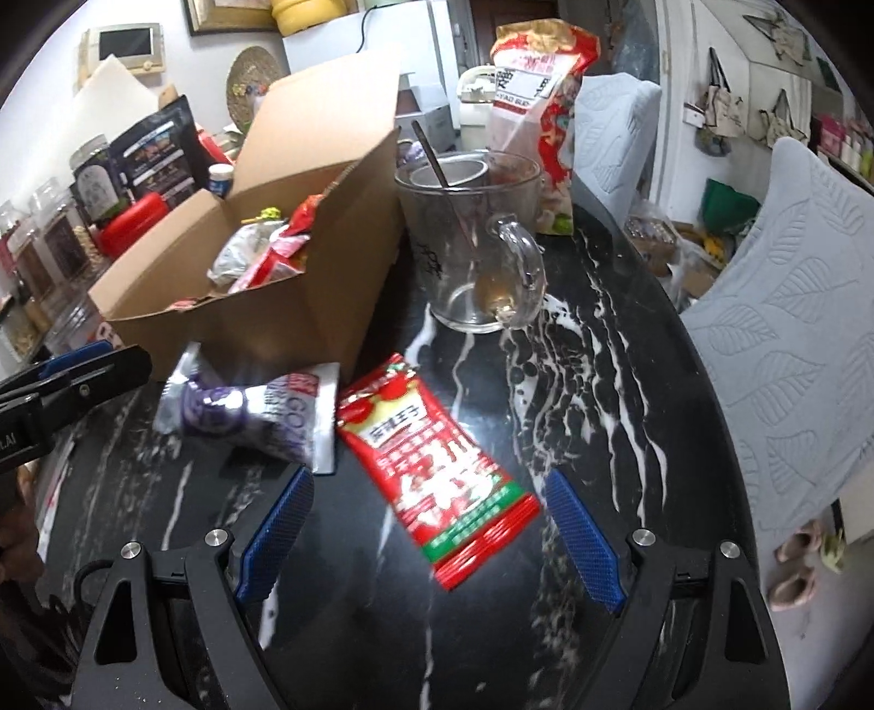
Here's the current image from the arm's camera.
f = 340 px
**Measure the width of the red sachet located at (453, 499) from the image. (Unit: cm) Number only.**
5.2

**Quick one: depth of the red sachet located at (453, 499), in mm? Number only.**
150

